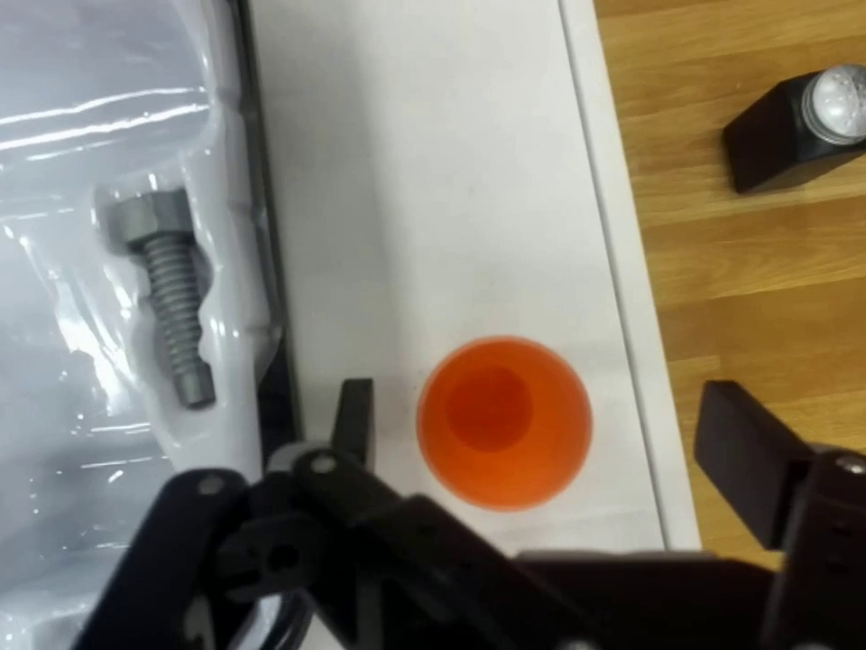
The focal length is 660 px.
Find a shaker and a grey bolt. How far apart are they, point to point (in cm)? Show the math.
Shaker: pixel (805, 127), depth ~ 26.3 cm
Grey bolt: pixel (170, 283), depth ~ 16.4 cm
Difference in the image plane ~ 22.6 cm
Depth difference = 26.3 - 16.4 = 9.9 cm
Total distance = sqrt(difference in the image plane**2 + depth difference**2) = sqrt(22.6**2 + 9.9**2) = 24.7 cm
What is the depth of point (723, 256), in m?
0.32
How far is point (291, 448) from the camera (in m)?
0.17
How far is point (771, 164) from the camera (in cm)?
28.6
